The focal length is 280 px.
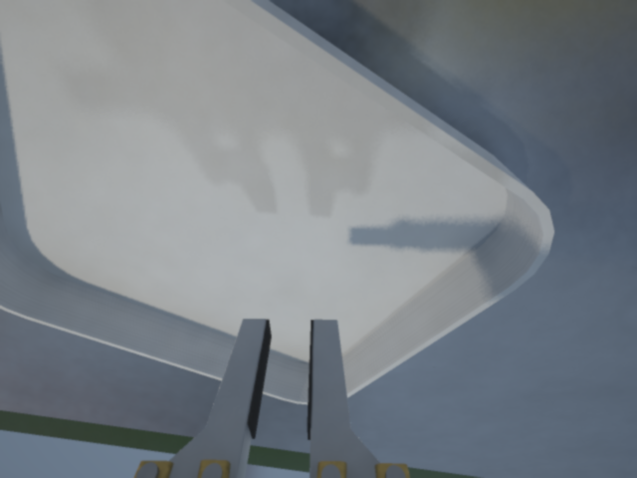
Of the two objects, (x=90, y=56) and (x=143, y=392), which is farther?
(x=143, y=392)

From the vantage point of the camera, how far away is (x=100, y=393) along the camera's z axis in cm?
32.3

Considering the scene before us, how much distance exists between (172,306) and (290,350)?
0.10 metres

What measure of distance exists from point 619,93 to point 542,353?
182 millimetres

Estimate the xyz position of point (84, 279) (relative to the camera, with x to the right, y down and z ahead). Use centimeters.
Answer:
(-16.2, 2.8, 19.5)

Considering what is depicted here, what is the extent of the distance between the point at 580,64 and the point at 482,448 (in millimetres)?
401

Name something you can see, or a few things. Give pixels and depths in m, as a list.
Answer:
- tray [239,191]: 0.143 m

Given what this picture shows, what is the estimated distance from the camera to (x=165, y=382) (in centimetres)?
29.2

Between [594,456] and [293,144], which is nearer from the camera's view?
[293,144]

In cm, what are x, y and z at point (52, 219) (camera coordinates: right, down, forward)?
(-15.4, -1.1, 16.4)

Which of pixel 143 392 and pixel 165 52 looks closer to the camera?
pixel 165 52

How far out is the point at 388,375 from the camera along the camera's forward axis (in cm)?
24.8

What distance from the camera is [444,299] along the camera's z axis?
0.518 ft

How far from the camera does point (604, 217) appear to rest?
139 millimetres

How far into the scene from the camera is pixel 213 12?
9.9cm

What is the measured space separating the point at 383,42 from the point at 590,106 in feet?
0.28

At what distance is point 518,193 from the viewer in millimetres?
99

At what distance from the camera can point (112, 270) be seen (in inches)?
7.35
